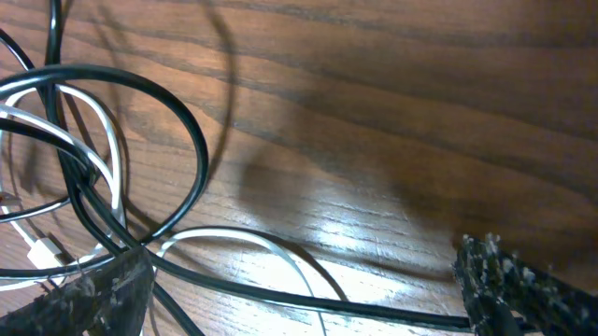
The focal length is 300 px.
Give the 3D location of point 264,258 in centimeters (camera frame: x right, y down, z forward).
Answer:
(-1.3, 3.9, 12.8)

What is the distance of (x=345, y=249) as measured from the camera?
0.116 meters

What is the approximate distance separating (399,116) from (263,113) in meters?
0.051

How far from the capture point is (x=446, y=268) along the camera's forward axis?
0.343 ft

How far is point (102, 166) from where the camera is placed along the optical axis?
146mm

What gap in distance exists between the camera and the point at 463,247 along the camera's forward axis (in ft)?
0.305

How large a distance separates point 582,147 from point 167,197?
0.506 feet

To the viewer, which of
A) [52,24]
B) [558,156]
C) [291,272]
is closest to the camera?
[558,156]

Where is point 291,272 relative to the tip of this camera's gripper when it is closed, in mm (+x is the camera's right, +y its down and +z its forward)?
(-2, 8, 29)

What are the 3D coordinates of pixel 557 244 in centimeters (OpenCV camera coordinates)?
(8.1, 2.4, 9.3)

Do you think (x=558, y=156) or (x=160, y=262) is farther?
(x=160, y=262)

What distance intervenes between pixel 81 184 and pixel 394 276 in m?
0.153

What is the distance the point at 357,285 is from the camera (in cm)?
11.6

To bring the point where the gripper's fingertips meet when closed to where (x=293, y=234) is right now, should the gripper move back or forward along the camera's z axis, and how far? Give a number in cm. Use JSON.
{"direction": "forward", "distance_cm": 2.7}

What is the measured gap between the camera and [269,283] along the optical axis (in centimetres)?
12.8

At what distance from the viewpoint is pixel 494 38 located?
92mm

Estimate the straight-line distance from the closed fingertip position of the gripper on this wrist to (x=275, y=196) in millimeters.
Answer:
37

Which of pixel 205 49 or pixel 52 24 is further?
pixel 52 24

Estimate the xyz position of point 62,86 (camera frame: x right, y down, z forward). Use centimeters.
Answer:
(-11.8, -4.1, 15.1)

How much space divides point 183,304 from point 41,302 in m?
0.090

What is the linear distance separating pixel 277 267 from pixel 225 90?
76 millimetres

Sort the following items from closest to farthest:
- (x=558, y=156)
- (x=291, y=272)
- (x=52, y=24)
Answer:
(x=558, y=156) < (x=291, y=272) < (x=52, y=24)

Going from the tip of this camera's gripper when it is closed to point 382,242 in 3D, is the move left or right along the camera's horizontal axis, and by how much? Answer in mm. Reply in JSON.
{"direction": "right", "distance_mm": 32}

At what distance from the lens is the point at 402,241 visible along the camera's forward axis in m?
0.108

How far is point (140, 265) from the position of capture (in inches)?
3.50

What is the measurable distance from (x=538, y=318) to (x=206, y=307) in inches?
4.95
